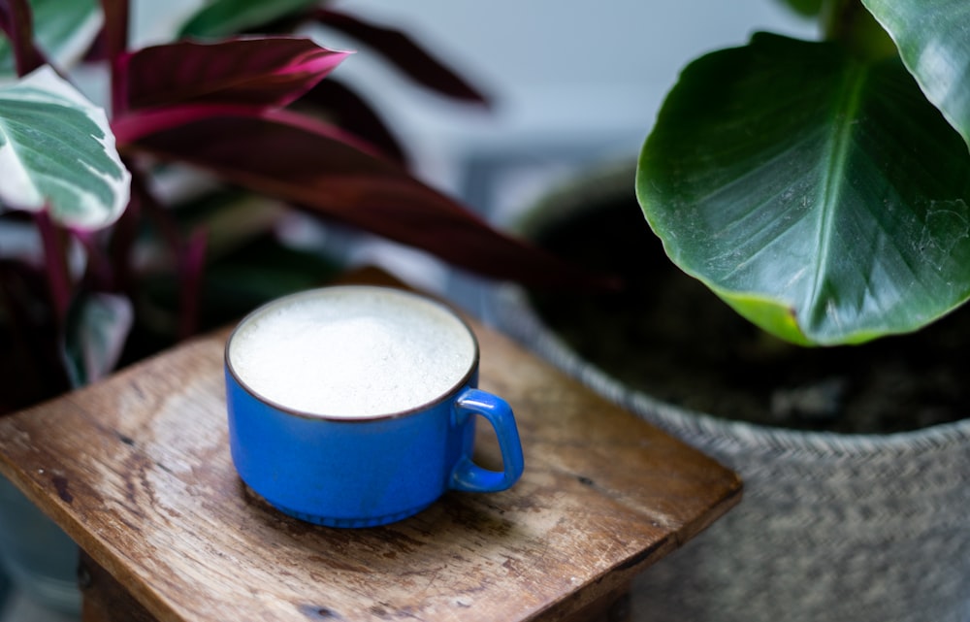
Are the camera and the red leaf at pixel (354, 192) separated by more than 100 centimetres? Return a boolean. false
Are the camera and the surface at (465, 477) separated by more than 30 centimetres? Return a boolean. true
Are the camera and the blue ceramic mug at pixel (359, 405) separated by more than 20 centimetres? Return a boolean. true
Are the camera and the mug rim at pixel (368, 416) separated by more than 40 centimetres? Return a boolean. true
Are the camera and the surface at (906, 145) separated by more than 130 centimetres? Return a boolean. false
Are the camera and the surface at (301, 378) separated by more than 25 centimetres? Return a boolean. true
